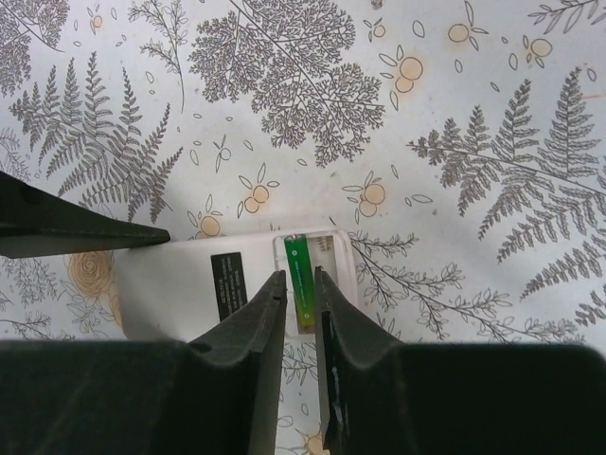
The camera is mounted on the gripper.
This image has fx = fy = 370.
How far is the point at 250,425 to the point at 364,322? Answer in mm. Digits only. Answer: 40
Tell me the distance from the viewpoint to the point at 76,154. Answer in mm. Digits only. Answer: 247
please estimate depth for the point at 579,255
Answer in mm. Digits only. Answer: 151
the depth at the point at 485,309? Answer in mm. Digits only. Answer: 163
